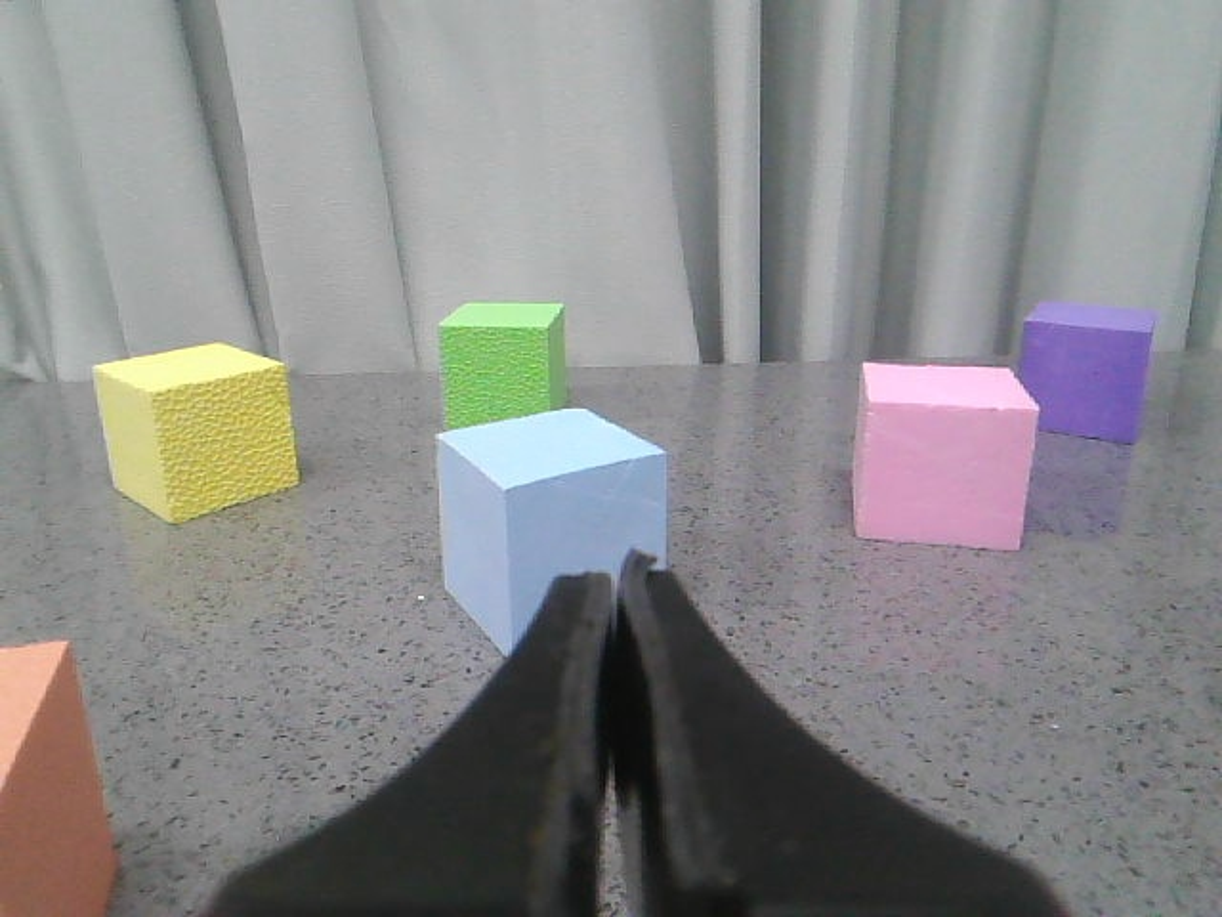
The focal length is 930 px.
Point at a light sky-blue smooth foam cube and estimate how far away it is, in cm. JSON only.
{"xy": [548, 495], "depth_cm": 29.1}
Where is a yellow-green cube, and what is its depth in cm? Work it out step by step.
Pixel: (197, 421)
Edges: (108, 449), (288, 414)
Size in pixels = sqrt((288 - 108)^2 + (449 - 414)^2) = 183 px
True size ≈ 8.2 cm
Depth = focal length * true size / size in pixels = 930 * 8.2 / 183 = 41.7 cm
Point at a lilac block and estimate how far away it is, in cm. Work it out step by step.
Pixel: (1083, 363)
Edges: (1073, 435), (1092, 306)
Size in pixels = sqrt((1092 - 1073)^2 + (435 - 306)^2) = 130 px
True size ≈ 7.2 cm
Depth = focal length * true size / size in pixels = 930 * 7.2 / 130 = 51.5 cm
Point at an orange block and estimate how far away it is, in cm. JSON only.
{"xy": [58, 849], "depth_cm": 18.4}
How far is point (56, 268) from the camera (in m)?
0.598
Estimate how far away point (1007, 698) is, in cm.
28.1
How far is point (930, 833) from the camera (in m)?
0.063
